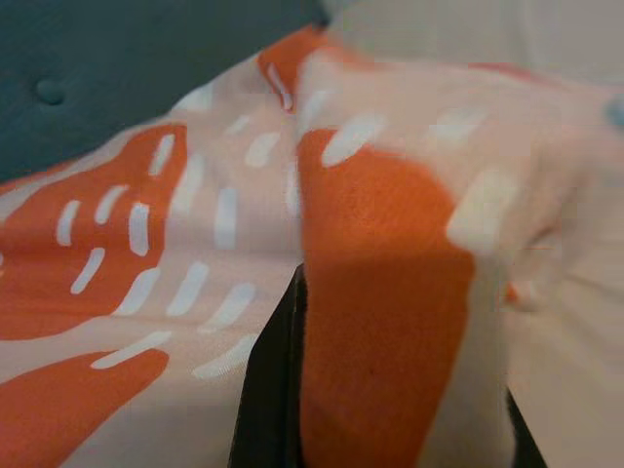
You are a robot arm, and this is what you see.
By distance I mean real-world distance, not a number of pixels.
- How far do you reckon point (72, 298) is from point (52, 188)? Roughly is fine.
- about 5 cm
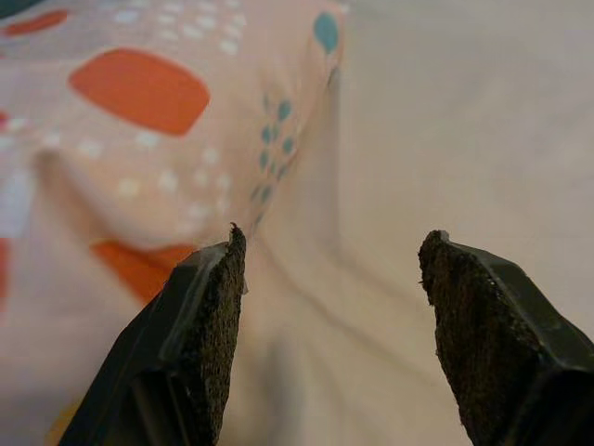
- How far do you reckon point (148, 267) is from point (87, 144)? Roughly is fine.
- about 5 cm
